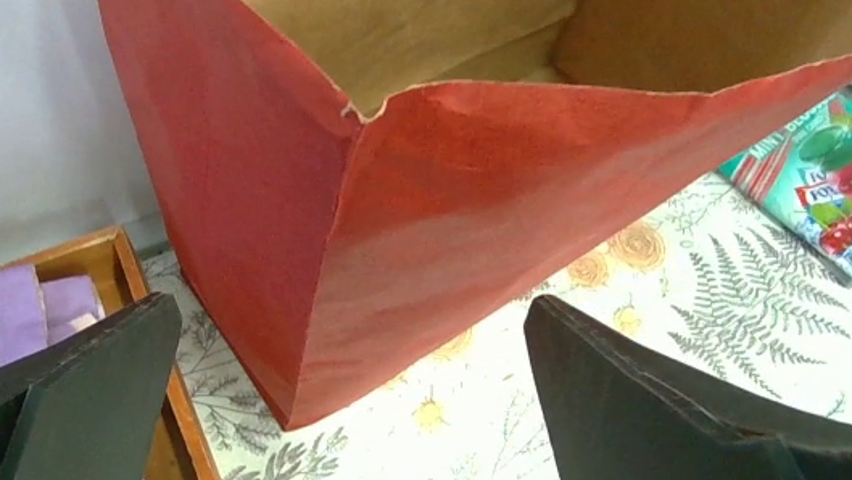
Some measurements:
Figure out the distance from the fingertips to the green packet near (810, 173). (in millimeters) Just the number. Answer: 416
